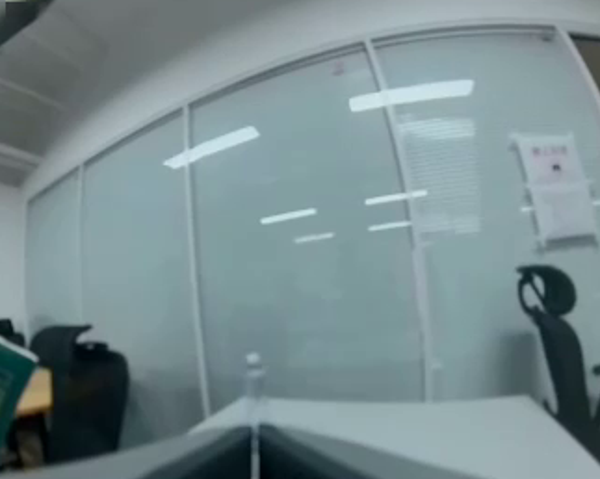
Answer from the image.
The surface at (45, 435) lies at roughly 105 centimetres from the camera.
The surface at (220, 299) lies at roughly 135 centimetres from the camera.
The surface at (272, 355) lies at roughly 123 centimetres from the camera.
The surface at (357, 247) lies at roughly 122 centimetres from the camera.
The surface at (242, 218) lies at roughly 140 centimetres from the camera.
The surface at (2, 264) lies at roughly 187 centimetres from the camera.
